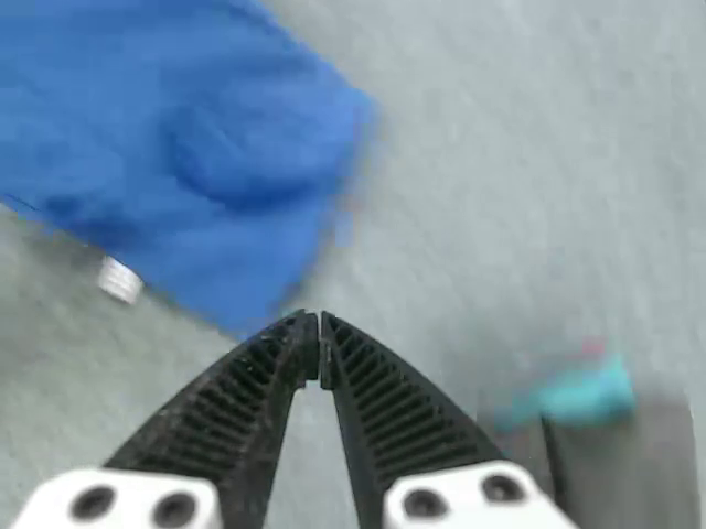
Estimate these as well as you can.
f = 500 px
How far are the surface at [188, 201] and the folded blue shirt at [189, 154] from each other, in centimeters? 2.3 cm
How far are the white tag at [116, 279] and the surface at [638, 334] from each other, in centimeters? 30.2 cm
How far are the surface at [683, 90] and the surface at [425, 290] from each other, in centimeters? 20.0 cm
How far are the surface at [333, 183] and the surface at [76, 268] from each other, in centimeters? 13.3 cm
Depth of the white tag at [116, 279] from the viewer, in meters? 0.248 m
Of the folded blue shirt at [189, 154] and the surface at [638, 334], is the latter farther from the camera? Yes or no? yes
